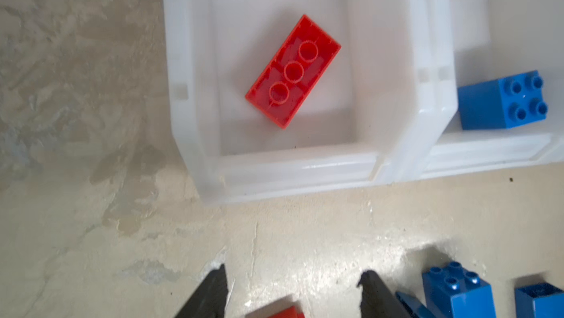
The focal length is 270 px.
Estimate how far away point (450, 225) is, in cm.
21.3
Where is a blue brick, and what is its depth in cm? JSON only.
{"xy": [501, 101], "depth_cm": 17.7}
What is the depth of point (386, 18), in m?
0.150
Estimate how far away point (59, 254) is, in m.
0.174
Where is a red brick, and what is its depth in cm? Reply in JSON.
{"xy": [293, 71], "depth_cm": 17.2}
